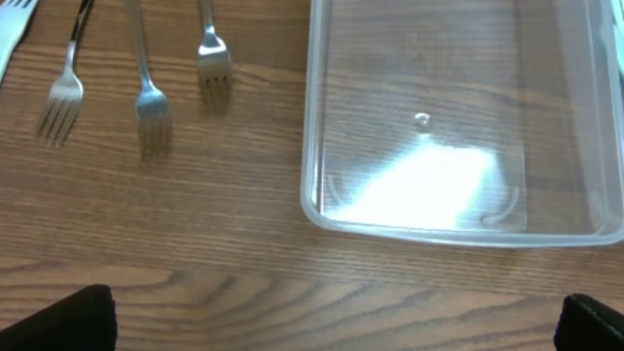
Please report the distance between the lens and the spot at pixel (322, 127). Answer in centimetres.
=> 35
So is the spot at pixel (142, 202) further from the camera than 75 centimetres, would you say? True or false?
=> false
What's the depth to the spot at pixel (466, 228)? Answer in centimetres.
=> 33
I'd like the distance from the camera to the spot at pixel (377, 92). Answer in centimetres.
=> 35
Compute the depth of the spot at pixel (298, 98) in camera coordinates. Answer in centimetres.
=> 35
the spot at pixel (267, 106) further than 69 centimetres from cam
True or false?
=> false
